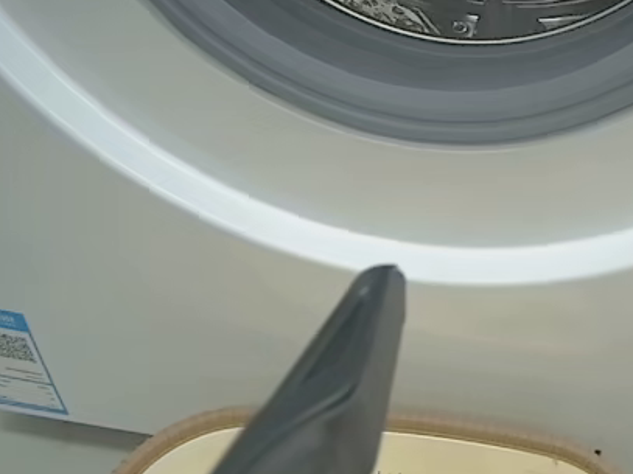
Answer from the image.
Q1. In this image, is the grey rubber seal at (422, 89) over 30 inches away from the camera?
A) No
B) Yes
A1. A) No

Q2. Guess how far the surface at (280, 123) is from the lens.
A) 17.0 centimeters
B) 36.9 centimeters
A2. B) 36.9 centimeters

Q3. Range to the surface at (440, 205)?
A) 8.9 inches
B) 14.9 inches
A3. B) 14.9 inches

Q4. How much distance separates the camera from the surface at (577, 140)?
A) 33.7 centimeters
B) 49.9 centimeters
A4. A) 33.7 centimeters

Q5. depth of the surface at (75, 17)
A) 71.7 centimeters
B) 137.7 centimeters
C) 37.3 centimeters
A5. C) 37.3 centimeters

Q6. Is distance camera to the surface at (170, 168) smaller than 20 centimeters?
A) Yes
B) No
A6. B) No

